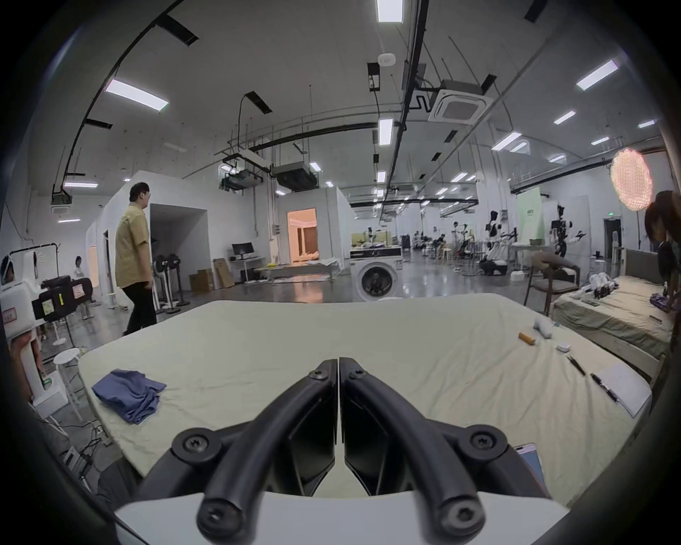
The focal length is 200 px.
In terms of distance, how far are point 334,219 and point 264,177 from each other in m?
3.048

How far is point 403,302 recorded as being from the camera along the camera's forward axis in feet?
3.523

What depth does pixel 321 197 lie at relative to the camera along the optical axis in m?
7.073

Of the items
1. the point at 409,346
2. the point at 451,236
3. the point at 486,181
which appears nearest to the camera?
the point at 409,346

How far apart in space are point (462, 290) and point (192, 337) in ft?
12.598

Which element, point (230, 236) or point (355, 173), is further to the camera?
point (355, 173)

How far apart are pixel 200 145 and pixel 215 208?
10.533ft

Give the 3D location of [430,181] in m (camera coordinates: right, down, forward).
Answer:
(4.005, -4.093, 7.831)

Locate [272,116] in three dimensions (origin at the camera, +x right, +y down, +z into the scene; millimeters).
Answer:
(-2203, -5011, 4971)

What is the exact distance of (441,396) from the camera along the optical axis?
0.356 m

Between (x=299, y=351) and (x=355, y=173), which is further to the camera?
(x=355, y=173)

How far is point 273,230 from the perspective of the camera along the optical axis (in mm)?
7015

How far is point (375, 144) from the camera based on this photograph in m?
7.548

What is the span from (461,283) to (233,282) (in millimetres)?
6050

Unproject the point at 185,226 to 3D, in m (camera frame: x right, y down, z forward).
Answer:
(-4.793, -1.436, 4.934)

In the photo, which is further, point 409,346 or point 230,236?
point 230,236

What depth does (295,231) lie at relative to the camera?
7544 millimetres

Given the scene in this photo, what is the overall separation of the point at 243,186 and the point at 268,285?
12.182ft

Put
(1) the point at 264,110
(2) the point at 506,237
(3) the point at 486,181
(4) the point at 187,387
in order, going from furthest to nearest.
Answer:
1. (3) the point at 486,181
2. (1) the point at 264,110
3. (2) the point at 506,237
4. (4) the point at 187,387

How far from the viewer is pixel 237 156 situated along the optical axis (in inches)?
170.52

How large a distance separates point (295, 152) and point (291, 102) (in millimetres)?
3351

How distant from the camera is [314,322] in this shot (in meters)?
0.899

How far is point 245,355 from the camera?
604mm
